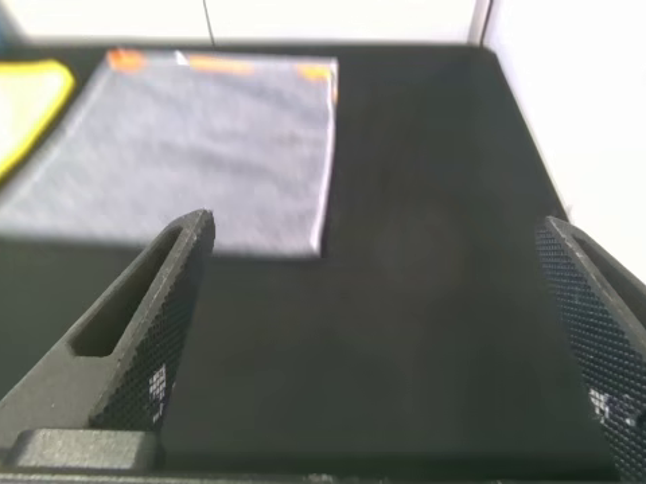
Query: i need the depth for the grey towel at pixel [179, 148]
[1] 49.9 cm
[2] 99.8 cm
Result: [1]
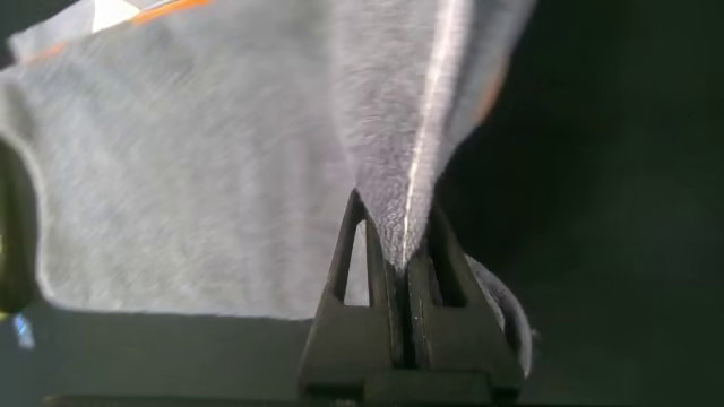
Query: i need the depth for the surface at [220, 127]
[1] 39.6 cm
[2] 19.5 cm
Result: [2]
